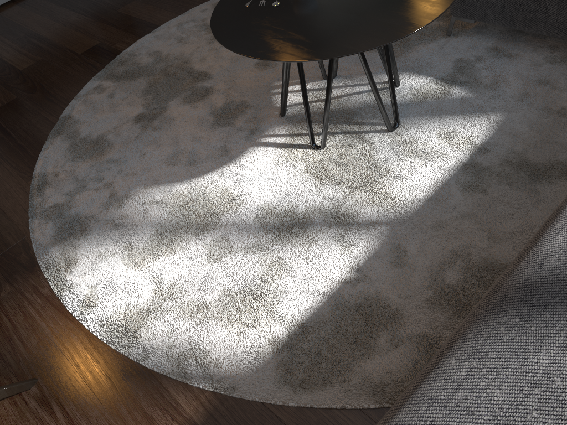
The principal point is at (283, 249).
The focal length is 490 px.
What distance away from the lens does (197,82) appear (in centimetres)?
239

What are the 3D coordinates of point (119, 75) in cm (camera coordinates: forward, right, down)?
(260, -87, -92)

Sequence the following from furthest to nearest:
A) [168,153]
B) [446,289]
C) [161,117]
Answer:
1. [161,117]
2. [168,153]
3. [446,289]

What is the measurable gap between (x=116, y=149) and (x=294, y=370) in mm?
1373

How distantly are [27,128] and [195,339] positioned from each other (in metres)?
1.67

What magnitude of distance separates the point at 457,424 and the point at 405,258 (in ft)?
2.53

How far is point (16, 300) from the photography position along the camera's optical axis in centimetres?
168

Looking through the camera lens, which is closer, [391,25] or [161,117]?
[391,25]

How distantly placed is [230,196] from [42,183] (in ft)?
2.93

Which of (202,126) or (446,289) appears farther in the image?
(202,126)

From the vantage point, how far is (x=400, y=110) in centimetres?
193

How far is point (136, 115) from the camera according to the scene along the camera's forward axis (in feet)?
7.54

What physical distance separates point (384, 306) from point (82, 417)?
2.93 ft

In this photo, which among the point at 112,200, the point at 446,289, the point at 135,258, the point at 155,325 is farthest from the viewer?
the point at 112,200

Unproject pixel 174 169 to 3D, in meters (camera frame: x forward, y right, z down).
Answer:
(1.97, -0.44, -0.32)

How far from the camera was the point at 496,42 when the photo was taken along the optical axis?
6.91ft

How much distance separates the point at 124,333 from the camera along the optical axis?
1489 mm

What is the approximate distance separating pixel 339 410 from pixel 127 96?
1.92 meters

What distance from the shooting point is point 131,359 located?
144 cm

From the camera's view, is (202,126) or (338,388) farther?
(202,126)

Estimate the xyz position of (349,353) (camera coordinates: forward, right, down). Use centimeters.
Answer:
(130, 18, 28)

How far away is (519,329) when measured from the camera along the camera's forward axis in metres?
0.82

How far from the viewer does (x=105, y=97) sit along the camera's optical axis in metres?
2.46
